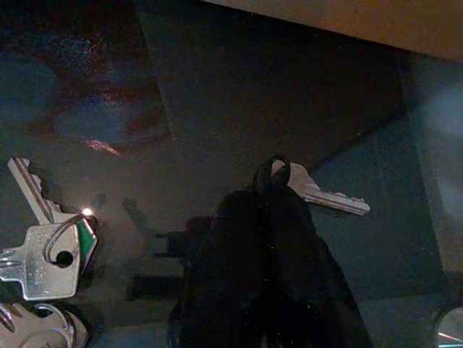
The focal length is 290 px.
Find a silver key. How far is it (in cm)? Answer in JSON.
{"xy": [44, 280], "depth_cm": 10.0}
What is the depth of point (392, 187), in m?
0.132
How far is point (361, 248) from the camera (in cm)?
12.3
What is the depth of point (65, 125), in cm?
11.8
